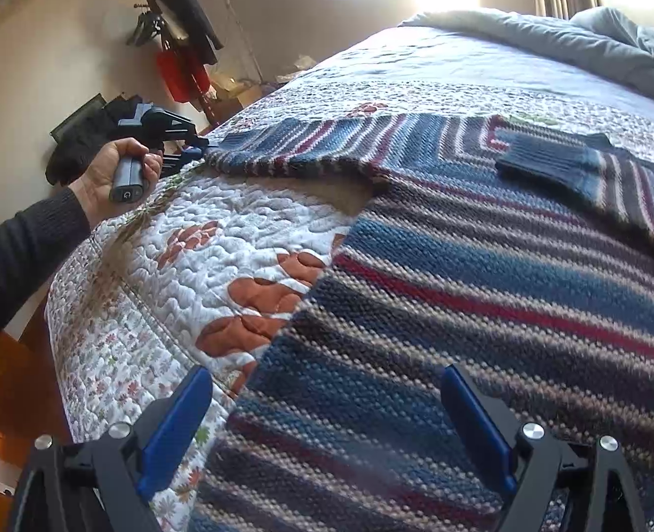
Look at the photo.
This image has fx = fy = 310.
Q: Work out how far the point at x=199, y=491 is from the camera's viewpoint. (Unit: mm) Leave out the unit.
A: 125
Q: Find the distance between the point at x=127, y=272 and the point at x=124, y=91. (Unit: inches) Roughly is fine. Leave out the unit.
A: 79
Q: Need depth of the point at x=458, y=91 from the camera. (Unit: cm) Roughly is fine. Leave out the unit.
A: 45
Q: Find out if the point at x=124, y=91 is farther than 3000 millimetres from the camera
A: No
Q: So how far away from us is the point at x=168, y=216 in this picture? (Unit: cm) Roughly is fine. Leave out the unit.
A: 38
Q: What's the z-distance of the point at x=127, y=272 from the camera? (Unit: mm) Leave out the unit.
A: 319
